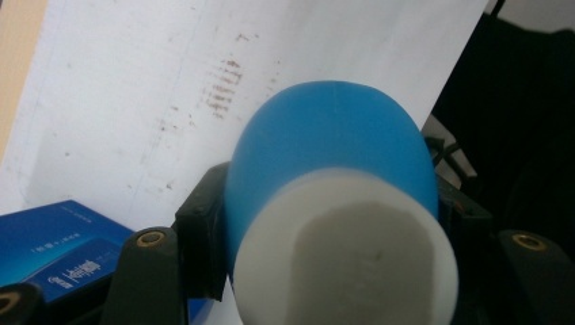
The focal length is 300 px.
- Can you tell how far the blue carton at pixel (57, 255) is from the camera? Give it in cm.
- The blue carton at pixel (57, 255) sits about 30.5 centimeters away.
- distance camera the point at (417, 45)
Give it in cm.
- Roughly 33.7 centimeters.
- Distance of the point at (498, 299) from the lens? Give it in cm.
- About 6.3 centimeters.
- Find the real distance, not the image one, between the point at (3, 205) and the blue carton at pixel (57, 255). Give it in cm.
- It comes to 22.5 centimeters.
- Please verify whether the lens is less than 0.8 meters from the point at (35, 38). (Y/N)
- Y.
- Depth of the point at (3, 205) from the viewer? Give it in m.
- 0.434 meters or so.
